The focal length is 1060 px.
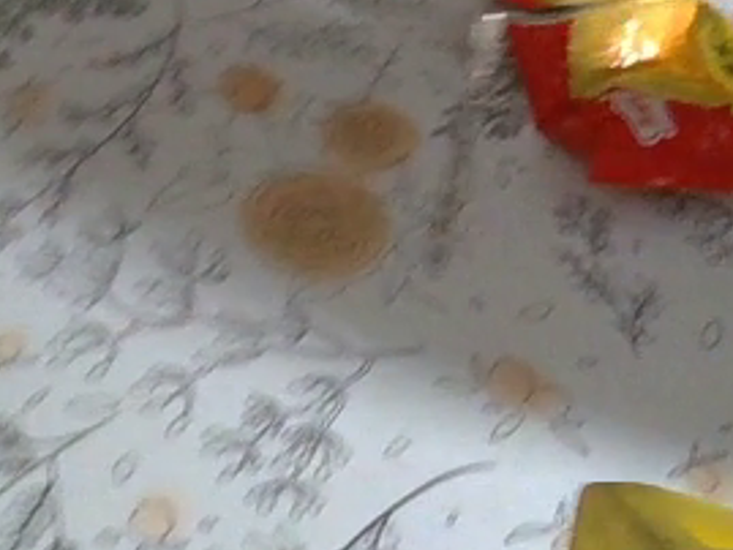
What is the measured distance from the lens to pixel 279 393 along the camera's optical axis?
0.829 feet

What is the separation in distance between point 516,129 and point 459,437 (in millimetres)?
113

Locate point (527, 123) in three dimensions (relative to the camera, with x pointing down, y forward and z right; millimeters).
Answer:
(-47, 333, 48)

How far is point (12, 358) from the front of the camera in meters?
0.24

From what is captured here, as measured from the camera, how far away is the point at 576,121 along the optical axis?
31.6 cm

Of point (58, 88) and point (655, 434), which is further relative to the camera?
point (58, 88)

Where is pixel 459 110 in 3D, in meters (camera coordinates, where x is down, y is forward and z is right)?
(-0.051, 0.331, 0.028)

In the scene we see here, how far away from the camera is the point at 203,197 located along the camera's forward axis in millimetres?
287

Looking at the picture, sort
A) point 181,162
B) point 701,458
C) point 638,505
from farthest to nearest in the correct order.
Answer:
point 181,162 → point 701,458 → point 638,505

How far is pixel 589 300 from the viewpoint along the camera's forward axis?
29.1cm

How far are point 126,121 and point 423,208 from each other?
0.290ft

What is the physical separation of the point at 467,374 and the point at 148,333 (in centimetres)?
7.8

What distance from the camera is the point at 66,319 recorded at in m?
0.25

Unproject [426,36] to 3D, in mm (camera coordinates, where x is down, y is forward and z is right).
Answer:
(-79, 352, 20)

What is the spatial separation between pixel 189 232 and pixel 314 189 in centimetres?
3.9

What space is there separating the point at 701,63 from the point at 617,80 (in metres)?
0.03

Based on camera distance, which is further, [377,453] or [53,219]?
[53,219]

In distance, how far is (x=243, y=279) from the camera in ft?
0.89

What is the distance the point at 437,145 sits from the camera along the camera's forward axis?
1.046 feet

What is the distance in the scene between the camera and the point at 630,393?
0.27m

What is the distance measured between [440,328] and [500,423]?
0.03 metres

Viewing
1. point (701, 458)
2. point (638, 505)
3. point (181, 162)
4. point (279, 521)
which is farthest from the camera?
point (181, 162)
